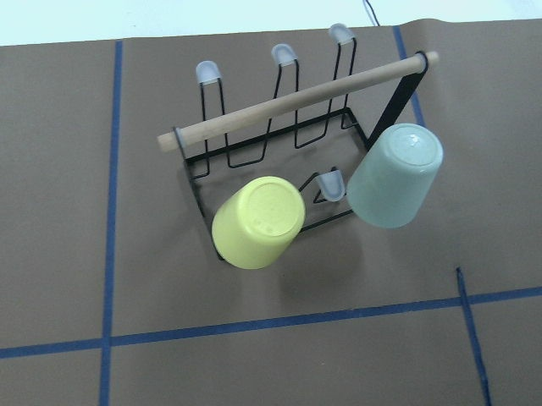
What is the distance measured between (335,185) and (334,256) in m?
0.158

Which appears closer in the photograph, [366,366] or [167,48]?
[366,366]

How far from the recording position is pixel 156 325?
428mm

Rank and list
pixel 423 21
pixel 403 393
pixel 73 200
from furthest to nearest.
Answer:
pixel 423 21, pixel 73 200, pixel 403 393

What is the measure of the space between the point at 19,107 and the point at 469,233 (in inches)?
23.27

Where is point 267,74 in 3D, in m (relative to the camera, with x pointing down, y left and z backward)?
(-0.181, 0.006, -0.546)

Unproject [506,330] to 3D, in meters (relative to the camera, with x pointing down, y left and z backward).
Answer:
(0.143, -0.268, -0.449)

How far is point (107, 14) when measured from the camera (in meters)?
0.694

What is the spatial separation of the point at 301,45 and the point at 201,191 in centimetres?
26.5

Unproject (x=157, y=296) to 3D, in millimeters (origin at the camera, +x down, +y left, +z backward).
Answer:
(101, 126, -438)

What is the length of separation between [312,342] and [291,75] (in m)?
0.351

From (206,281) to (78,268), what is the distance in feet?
0.472

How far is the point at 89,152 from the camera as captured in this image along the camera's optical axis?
49.0 centimetres

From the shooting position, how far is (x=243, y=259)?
0.343 meters

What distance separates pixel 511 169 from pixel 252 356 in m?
0.408

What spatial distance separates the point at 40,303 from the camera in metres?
0.428

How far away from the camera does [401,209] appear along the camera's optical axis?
14.59 inches

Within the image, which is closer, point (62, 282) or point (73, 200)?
point (62, 282)

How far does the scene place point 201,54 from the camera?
55.1 centimetres

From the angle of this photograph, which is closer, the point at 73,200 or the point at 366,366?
the point at 366,366

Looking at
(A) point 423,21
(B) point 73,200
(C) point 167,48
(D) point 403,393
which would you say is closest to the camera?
(D) point 403,393

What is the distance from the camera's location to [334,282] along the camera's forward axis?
1.495 feet

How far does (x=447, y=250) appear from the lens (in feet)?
1.565
